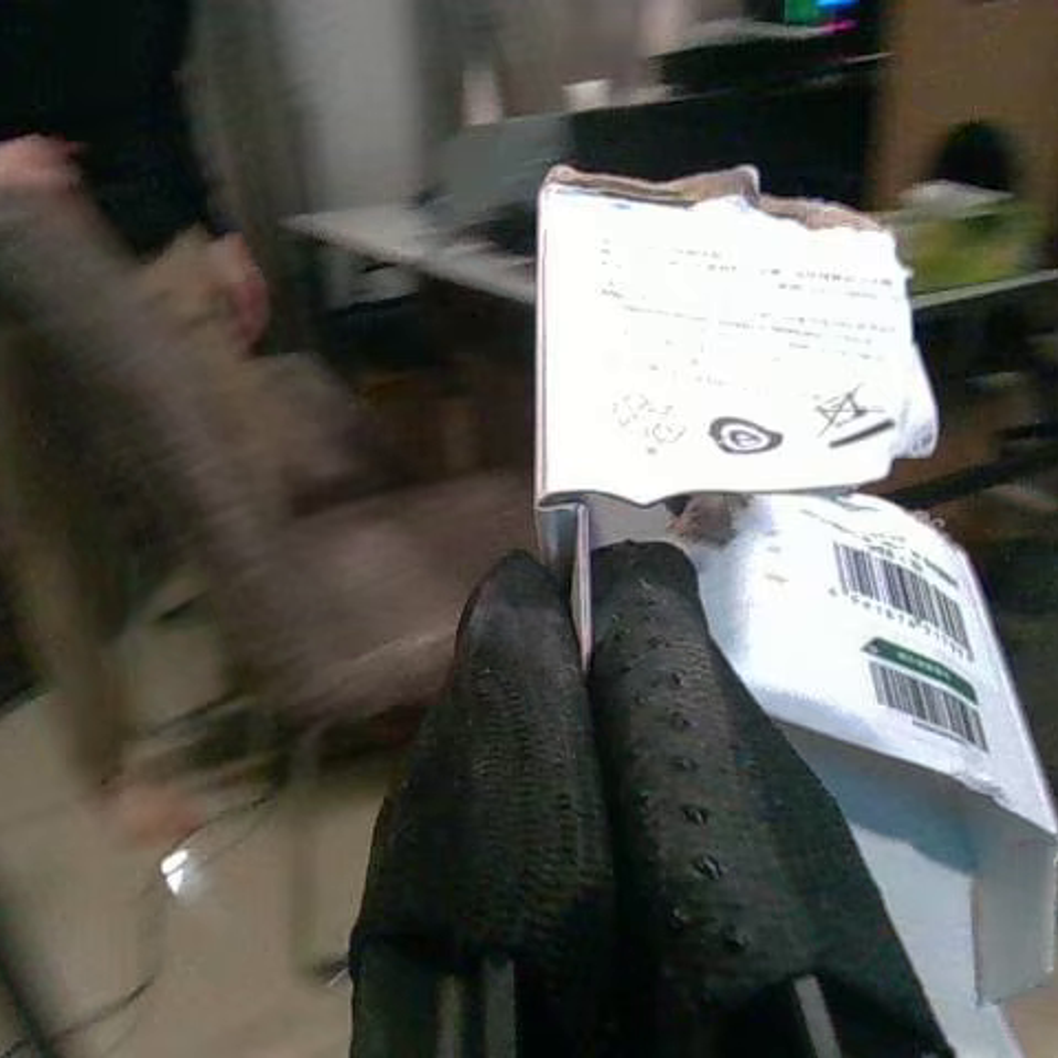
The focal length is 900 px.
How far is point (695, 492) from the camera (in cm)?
10.3
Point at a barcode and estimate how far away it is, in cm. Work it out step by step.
Location: (942, 710)
Edges: (873, 680), (982, 728)
Size in pixels = sqrt((982 - 873)^2 + (728 - 680)^2) = 119 px
True size ≈ 1.7 cm
Distance from the camera = focal length * true size / size in pixels = 900 * 1.7 / 119 = 12.9 cm
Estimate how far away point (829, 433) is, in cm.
11.7
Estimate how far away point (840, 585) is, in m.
0.133
